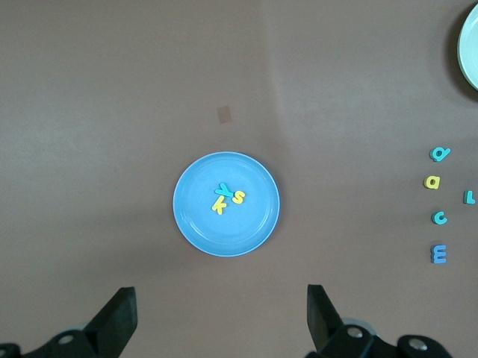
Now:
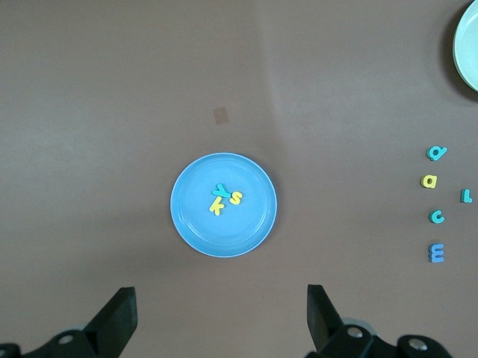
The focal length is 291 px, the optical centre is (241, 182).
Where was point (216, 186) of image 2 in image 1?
[219, 185]
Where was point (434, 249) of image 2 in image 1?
[436, 250]
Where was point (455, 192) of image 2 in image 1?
[458, 193]
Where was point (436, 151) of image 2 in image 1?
[439, 152]
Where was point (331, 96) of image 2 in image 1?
[335, 96]
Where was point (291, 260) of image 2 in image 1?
[293, 260]
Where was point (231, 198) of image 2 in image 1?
[234, 197]
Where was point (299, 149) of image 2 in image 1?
[302, 149]
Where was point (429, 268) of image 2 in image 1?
[431, 269]
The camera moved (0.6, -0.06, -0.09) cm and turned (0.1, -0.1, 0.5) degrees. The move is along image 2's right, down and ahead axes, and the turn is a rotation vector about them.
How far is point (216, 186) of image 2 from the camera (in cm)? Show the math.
Same point in image 1: (219, 185)
Lens distortion: small
With the camera's turn undone = (219, 185) rotated by (-0.1, 0.1, -0.5) degrees = (220, 186)
Parallax in x = 220 - 216 = 4 px, too small to triangulate
Depth ≈ 55.2 cm
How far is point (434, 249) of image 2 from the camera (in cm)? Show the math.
Same point in image 1: (436, 250)
Lens distortion: small
With the camera's turn undone = (436, 250) rotated by (-0.1, 0.1, -0.5) degrees = (437, 249)
Parallax in x = 437 - 434 = 3 px, too small to triangulate
Depth ≈ 56.1 cm
